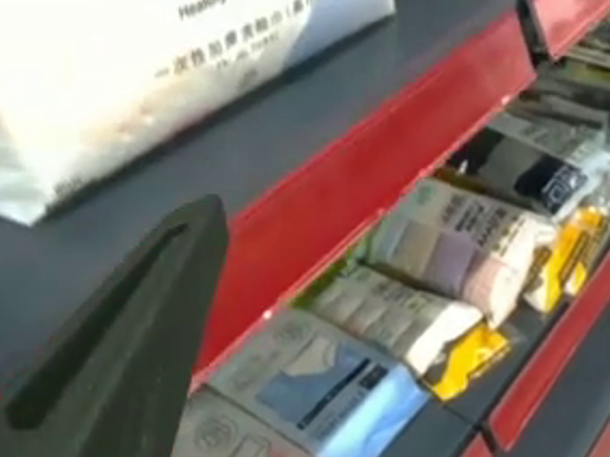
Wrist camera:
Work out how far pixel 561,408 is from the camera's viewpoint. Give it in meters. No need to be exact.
1.06 m
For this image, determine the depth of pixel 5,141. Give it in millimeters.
254 mm
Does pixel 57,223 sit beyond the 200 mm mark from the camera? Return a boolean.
True
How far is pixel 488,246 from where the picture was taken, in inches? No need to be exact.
29 in
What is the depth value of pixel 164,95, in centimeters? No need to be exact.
27 cm
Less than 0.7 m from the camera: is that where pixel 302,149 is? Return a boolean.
True
